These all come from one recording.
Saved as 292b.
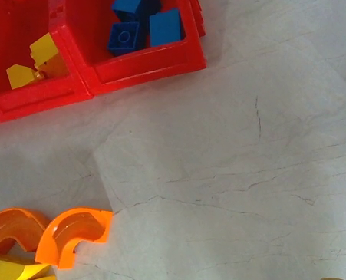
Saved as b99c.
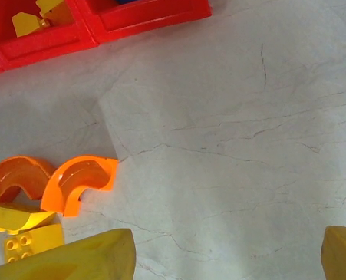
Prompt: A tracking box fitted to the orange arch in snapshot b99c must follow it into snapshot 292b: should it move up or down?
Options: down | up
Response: down

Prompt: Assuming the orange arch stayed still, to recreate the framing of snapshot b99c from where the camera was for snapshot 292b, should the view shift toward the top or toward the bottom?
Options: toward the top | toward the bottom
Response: toward the bottom

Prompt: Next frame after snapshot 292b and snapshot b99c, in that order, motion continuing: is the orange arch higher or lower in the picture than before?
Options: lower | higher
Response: higher

